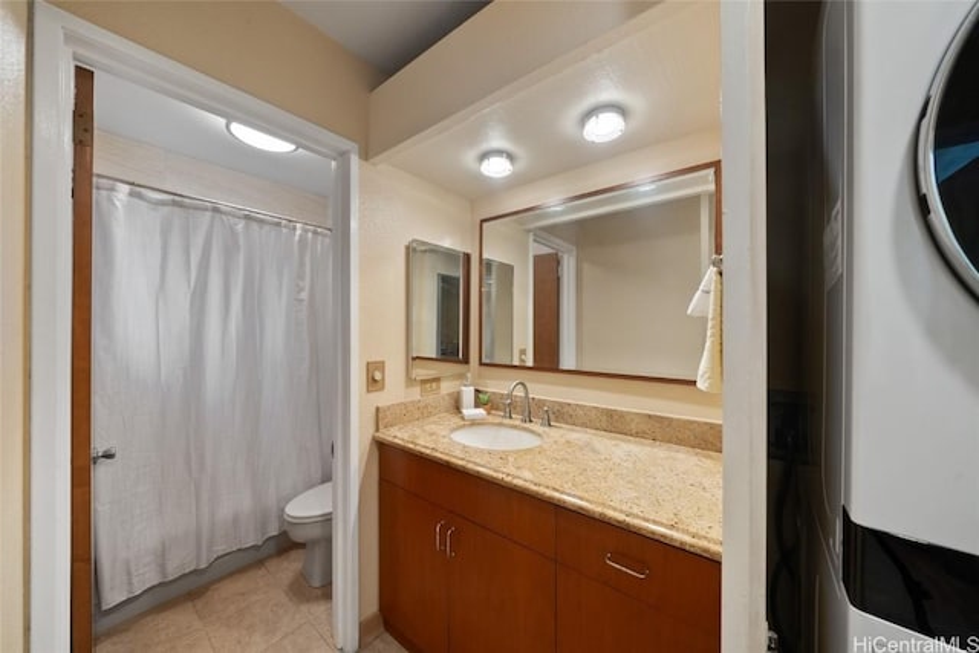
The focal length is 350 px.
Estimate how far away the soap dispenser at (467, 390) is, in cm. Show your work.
Endpoints: (467, 373), (467, 411)
Real size ≈ 19.3 cm
Size in the image = 411 - 373 = 38 px
Distance = focal length × real size / size in the image = 350 × 19.3 / 38 = 177.8 cm
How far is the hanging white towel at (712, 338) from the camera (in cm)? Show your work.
Endpoints: (716, 266), (708, 392)
Real size ≈ 36.5 cm
Size in the image = √((716 - 708)² + (392 - 266)²) = 126 px
Distance = focal length × real size / size in the image = 350 × 36.5 / 126 = 101.4 cm
